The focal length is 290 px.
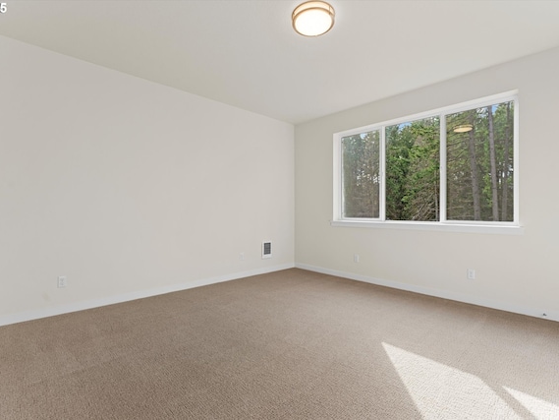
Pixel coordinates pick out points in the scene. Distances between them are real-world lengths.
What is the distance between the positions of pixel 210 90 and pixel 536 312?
14.7ft

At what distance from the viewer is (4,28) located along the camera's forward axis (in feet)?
8.46

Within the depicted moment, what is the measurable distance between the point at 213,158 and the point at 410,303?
3220 mm

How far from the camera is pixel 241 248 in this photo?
4.68 metres

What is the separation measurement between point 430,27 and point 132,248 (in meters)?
3.83

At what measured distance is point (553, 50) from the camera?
2883mm

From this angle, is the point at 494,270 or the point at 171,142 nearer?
the point at 494,270

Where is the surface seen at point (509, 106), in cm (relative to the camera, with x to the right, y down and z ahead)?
(255, -114, 328)

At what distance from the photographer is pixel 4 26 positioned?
255cm

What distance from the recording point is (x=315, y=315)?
3020 millimetres

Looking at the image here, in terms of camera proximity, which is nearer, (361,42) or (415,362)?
(415,362)

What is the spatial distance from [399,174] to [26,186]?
4.43m

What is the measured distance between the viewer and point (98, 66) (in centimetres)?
326

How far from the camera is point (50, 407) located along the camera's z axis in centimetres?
158

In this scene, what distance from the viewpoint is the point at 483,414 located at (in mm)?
1564

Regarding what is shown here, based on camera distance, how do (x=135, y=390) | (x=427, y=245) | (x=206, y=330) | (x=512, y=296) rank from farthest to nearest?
(x=427, y=245), (x=512, y=296), (x=206, y=330), (x=135, y=390)

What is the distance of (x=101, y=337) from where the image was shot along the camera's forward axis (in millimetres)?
2452

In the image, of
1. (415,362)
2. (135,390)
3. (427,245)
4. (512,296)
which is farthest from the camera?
(427,245)

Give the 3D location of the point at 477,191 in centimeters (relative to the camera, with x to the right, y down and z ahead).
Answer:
(233, -22, 348)

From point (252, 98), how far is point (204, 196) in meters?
1.57

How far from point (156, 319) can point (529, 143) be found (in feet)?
13.7

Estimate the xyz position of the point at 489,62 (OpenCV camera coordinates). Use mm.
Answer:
(2237, -1570, 3150)

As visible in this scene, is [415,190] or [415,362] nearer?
[415,362]
